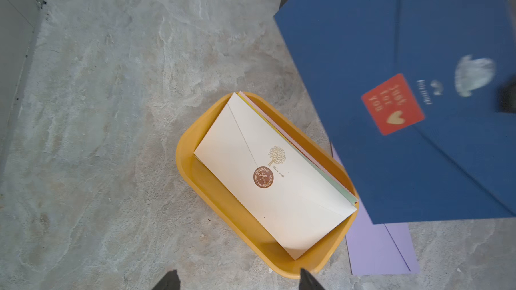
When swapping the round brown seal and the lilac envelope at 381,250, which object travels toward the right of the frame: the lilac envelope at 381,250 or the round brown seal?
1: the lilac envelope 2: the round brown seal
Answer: 2
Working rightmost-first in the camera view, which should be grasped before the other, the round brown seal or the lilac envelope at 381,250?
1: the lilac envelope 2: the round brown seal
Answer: 1
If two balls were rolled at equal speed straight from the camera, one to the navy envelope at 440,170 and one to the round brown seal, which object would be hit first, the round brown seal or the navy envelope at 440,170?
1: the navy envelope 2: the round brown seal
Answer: 1
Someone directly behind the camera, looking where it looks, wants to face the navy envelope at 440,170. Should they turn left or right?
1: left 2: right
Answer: 2
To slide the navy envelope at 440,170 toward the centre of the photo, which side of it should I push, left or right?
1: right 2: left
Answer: 1
